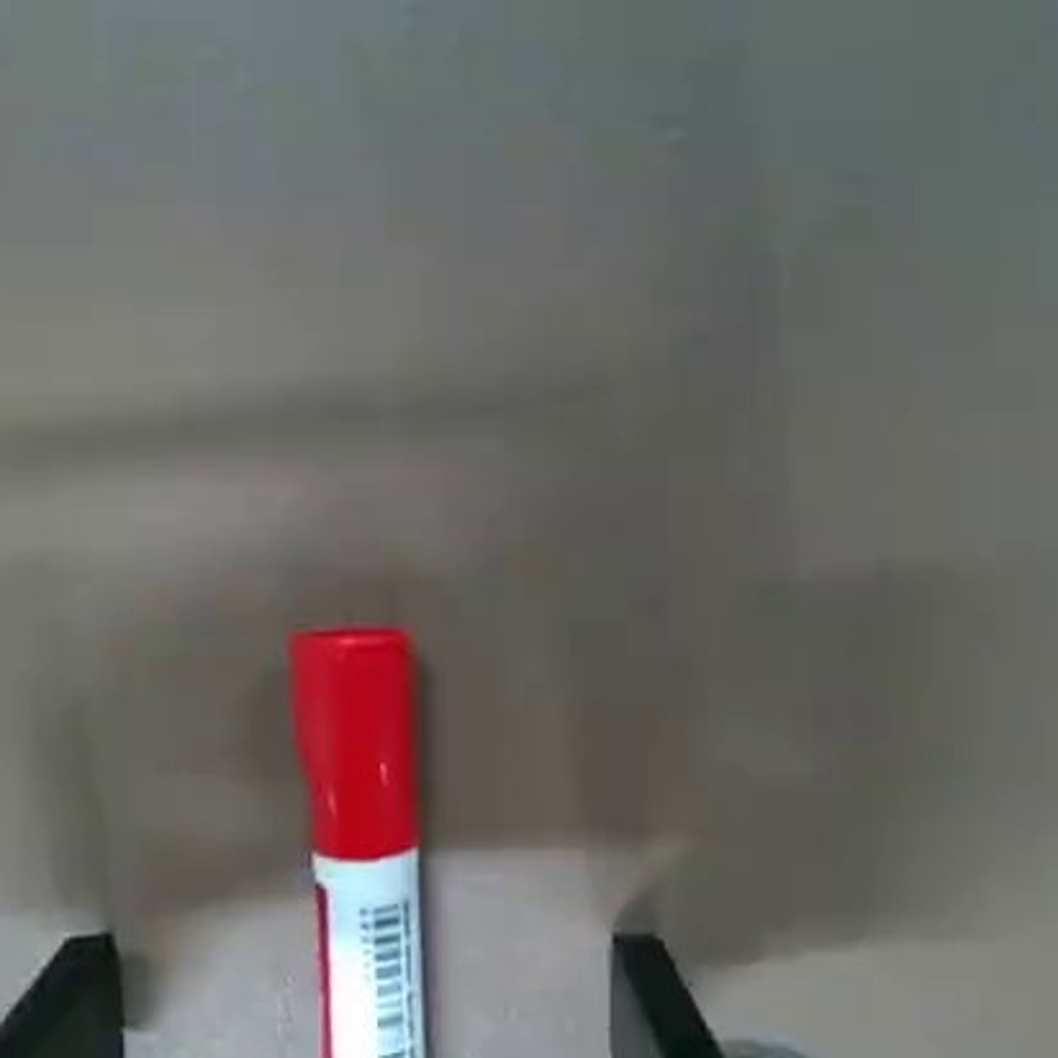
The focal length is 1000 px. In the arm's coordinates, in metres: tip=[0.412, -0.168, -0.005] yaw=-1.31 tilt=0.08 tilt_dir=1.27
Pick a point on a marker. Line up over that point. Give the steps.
Marker: pixel (355, 848)
Spot straight below the gripper: (369, 968)
Error right in the image ≈ 0.002 m
Error up in the image ≈ 0.025 m
Image right, in the arm's axes = (cos(yaw), sin(yaw)) = (cos(-1.31), sin(-1.31)) = (0.258, -0.966)
Image up, in the arm's axes = (-sin(yaw), cos(yaw)) = (0.966, 0.258)
Move = error right · image right + error up · image up = 0.002 · (0.258, -0.966) + 0.025 · (0.966, 0.258) = (0.025, 0.005) m
Target = tip + move = (0.412, -0.168) + (0.025, 0.005) = (0.437, -0.163) m
Length of the move = √(0.025² + 0.005²) = 0.025 m
Already lined up (within 0.02 m)? 0.025 ≥ 0.02, so no
